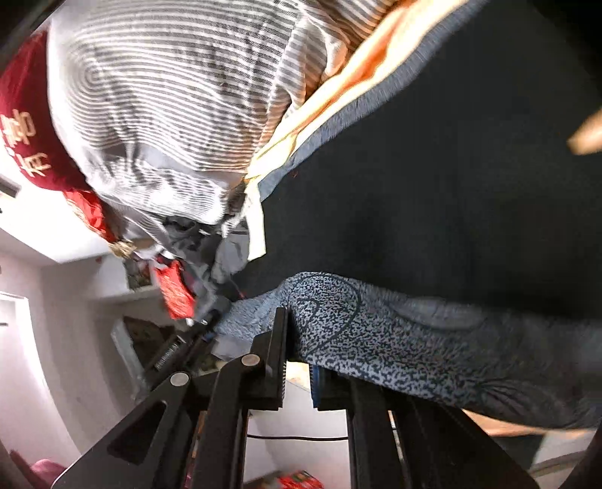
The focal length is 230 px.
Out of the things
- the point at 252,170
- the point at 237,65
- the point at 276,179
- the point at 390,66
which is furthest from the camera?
the point at 252,170

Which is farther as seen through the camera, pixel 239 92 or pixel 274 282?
pixel 274 282

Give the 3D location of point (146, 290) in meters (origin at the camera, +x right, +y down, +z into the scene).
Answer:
(-2.089, 0.498, 2.738)

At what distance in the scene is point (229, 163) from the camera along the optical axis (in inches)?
17.41

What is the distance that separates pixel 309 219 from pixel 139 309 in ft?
11.03

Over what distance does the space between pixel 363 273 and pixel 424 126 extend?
0.16 meters

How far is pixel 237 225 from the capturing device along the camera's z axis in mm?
635

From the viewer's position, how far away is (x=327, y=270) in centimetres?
27.6

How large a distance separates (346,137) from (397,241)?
144 mm

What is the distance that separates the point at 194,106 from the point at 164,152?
6.66 inches

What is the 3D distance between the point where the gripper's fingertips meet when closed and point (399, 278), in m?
0.11

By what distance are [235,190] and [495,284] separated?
543 millimetres

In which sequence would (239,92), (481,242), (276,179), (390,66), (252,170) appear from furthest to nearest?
1. (252,170)
2. (276,179)
3. (239,92)
4. (390,66)
5. (481,242)

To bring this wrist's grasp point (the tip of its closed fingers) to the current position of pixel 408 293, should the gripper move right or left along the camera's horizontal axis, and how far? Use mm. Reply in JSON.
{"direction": "right", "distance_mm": 95}

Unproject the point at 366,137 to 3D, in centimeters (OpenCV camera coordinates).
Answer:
(7.6, -13.0, 22.7)

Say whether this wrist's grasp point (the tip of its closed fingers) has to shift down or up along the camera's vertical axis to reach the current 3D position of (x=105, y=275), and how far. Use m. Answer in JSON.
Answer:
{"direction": "down", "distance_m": 0.236}

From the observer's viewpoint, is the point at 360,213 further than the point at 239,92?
No

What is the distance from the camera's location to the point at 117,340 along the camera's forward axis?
18.4cm

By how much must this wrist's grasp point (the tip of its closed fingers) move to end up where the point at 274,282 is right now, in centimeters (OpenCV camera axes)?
(-4.0, 1.0, 26.4)

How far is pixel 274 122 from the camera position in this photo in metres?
0.35

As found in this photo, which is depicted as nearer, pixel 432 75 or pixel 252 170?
pixel 432 75

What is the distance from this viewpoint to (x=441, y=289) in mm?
159

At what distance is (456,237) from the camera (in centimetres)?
14.8

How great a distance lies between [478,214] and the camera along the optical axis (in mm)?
131

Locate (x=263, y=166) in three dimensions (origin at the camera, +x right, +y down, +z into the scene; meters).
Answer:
(-0.067, -0.173, 0.432)

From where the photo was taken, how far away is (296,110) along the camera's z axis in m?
0.31

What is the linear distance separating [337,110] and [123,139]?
45.4 centimetres
